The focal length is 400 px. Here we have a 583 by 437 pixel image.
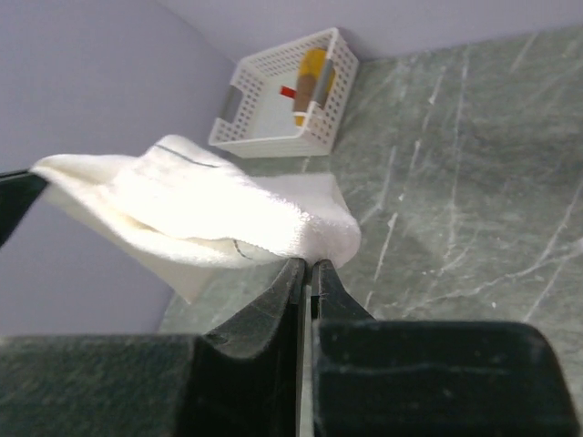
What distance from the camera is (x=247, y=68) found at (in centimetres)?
87.0

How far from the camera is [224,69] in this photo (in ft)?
3.076

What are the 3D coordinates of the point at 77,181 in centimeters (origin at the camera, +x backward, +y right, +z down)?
(-34.3, -17.6, -3.1)

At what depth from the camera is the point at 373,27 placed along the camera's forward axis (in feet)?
2.027

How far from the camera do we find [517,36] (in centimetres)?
49.8

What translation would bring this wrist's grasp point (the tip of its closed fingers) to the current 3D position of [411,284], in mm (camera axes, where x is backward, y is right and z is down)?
(-342, 144, 66)

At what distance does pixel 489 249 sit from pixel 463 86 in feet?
0.797

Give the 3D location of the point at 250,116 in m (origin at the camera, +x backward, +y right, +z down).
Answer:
(-0.885, -0.088, -0.225)

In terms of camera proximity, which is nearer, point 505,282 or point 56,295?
point 505,282

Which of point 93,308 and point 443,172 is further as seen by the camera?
point 93,308

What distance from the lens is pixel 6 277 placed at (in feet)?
2.386

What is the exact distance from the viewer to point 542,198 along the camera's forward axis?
411 millimetres

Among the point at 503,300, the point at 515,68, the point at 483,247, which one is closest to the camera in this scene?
the point at 503,300

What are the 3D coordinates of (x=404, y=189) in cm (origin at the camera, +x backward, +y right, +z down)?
(-54.7, 16.0, -4.1)

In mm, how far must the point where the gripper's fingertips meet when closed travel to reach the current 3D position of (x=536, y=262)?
352

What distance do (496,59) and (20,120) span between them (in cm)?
76.5

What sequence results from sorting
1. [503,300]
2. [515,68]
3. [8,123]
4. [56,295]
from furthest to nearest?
1. [56,295]
2. [8,123]
3. [515,68]
4. [503,300]

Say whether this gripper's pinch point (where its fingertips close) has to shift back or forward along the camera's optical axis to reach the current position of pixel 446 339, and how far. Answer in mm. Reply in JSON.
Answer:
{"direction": "back", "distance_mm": 117}

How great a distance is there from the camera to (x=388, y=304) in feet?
1.654

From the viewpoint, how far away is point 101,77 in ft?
2.554

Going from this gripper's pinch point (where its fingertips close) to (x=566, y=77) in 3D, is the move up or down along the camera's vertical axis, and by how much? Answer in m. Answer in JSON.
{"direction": "up", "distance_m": 0.184}

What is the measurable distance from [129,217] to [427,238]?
35.4 centimetres

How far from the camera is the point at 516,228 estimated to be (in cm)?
42.0

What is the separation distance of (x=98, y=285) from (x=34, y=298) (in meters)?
0.106

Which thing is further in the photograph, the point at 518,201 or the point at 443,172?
the point at 443,172

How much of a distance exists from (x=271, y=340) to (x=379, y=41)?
67.0cm

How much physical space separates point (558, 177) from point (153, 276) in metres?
0.786
